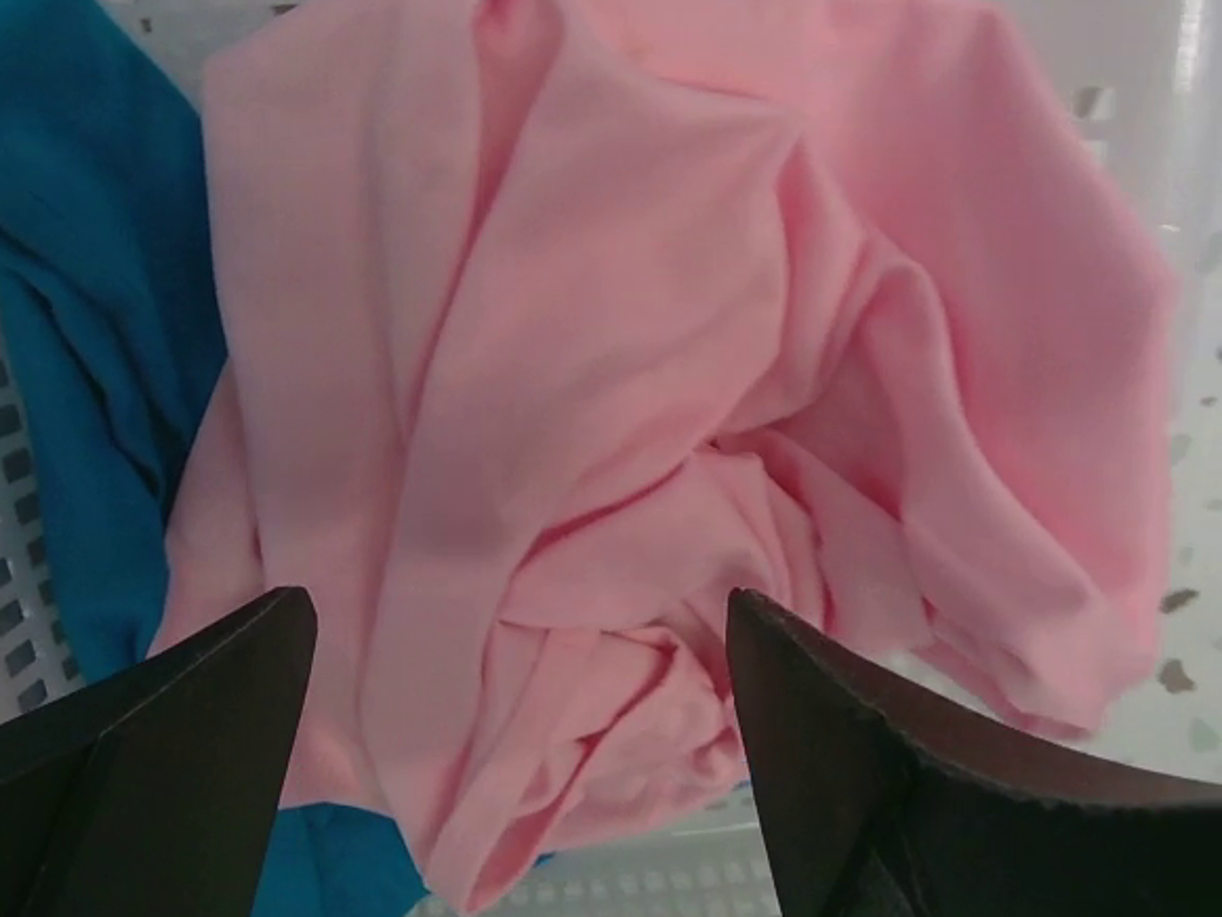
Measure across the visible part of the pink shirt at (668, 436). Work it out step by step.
Actual span ≈ 21.6 cm
Edge pixels: (200, 436), (1168, 436)
Span in the image = 1168 - 200 = 968 px
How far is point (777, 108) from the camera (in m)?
0.173
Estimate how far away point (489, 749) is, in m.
0.212
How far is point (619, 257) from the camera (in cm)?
17.8
